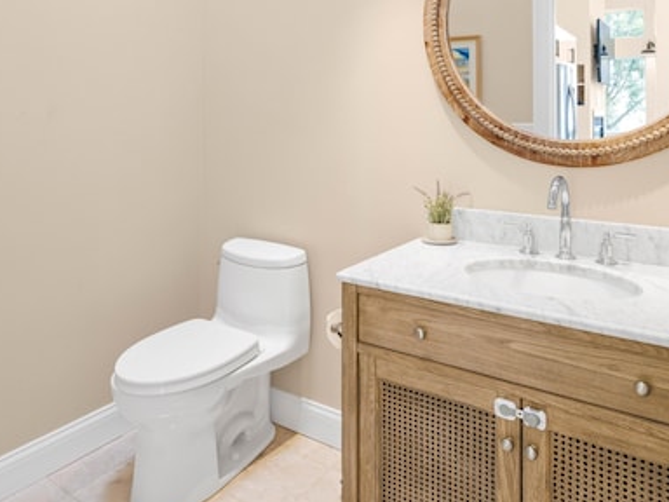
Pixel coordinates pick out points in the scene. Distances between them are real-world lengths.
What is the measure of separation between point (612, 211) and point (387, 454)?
3.13 feet

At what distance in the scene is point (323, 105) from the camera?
7.35 ft

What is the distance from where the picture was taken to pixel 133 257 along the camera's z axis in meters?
2.38

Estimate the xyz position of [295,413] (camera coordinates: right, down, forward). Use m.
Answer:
(-0.17, 0.68, 2.49)

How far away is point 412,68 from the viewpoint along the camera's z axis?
2027mm

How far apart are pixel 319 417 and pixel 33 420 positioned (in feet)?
3.52

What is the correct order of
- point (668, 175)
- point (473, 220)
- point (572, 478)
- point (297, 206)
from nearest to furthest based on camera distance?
point (572, 478) < point (668, 175) < point (473, 220) < point (297, 206)

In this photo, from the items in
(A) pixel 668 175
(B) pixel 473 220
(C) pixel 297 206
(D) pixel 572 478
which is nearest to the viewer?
(D) pixel 572 478

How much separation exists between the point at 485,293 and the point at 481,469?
0.41 m

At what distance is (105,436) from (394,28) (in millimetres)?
1926

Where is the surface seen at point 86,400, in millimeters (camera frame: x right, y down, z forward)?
(-971, 579, 2283)

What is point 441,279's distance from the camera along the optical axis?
152 centimetres

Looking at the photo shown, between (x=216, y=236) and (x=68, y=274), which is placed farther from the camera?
(x=216, y=236)

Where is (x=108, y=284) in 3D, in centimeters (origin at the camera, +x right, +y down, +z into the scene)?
(-90, 13, 230)

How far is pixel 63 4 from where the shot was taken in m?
2.01

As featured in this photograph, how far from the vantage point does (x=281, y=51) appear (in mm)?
2313

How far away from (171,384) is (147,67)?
131 centimetres

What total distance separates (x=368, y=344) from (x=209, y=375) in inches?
23.3

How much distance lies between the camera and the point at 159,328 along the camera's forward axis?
253 centimetres

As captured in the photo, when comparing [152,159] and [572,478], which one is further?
[152,159]

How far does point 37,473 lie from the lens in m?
2.11

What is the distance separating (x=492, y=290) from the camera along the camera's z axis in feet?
4.67

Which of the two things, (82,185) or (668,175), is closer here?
(668,175)
